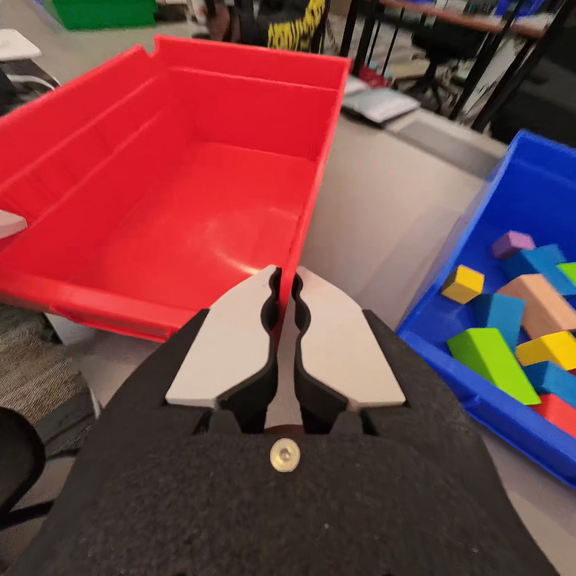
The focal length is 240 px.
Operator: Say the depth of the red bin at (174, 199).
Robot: 27.8 centimetres
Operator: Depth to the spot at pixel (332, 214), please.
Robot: 32.4 centimetres
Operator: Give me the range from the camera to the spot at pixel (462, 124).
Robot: 214.1 centimetres
